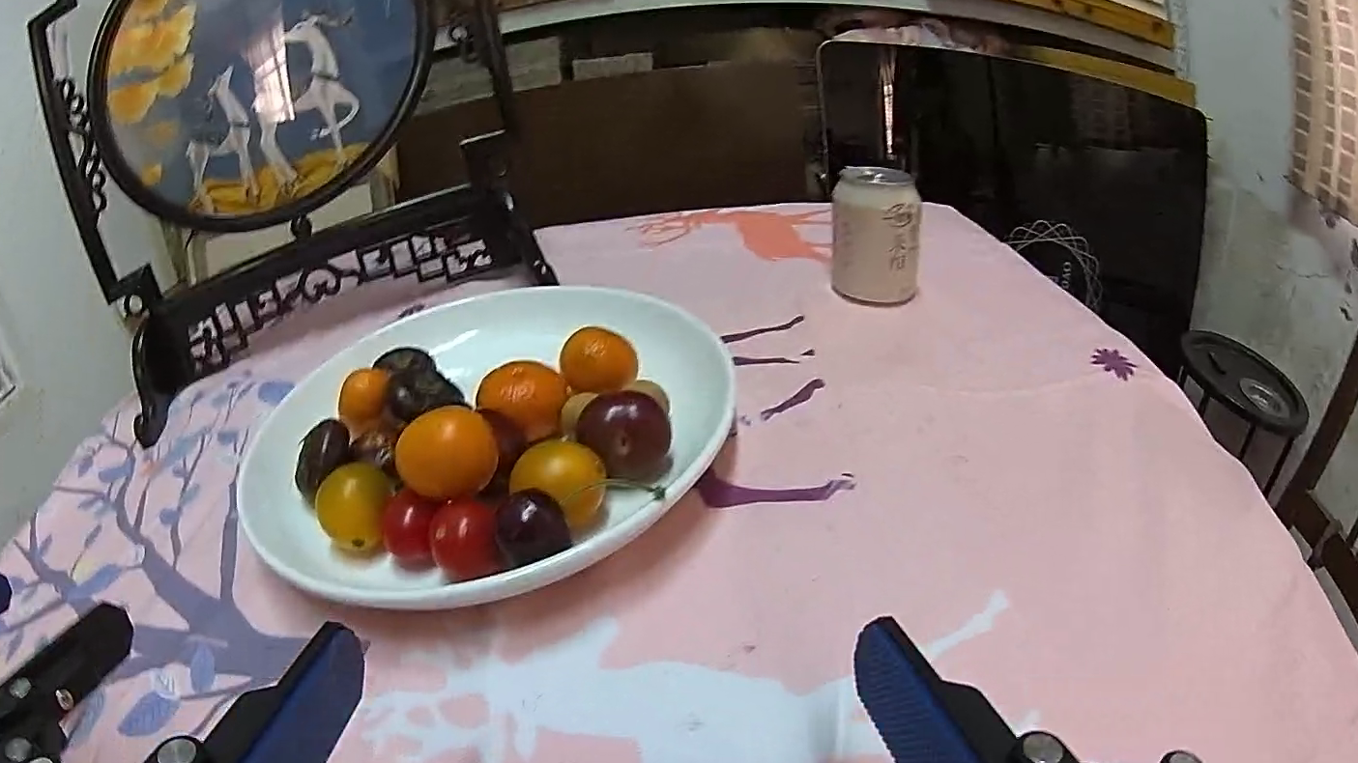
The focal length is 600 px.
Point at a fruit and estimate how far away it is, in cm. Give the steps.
Location: (477, 445)
Opposite edges: (434, 410), (459, 499)
Apparent size = sqrt((459 - 434)^2 + (499 - 410)^2) = 92 px
Real size ≈ 3.5 cm
Distance = focal length * real size / apparent size = 600 * 3.5 / 92 = 22.8 cm
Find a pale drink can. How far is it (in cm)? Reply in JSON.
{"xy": [875, 236], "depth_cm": 35.0}
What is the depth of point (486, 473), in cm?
22.1
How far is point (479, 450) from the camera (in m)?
0.22
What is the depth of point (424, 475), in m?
0.22
